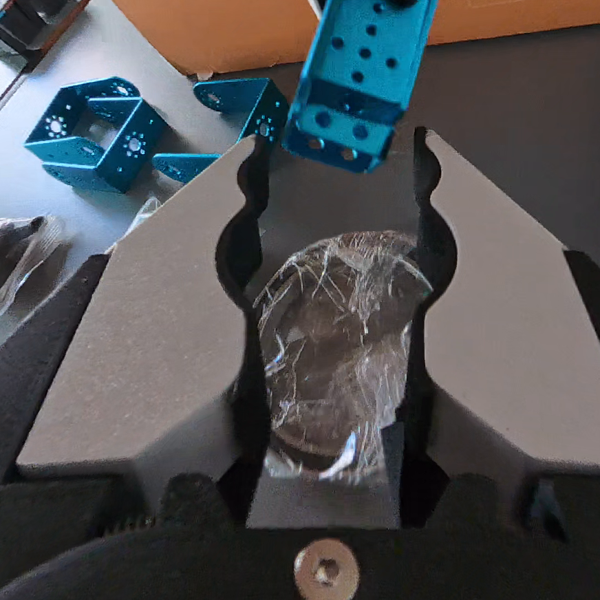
Compute the depth of the spot at <561, 215> in camera coordinates.
A. 103 mm
B. 399 mm
C. 203 mm
C.
Is the spot at <570, 318> farther from the camera than the spot at <51, 36>?
A. Yes
B. No
B.
In terms of distance to the camera, which is greater: the spot at <102, 69> or the spot at <18, 411>?
A. the spot at <102, 69>
B. the spot at <18, 411>
A.
In terms of distance from the camera, does the spot at <430, 43> exceed the spot at <252, 39>?
A. Yes
B. No
B.
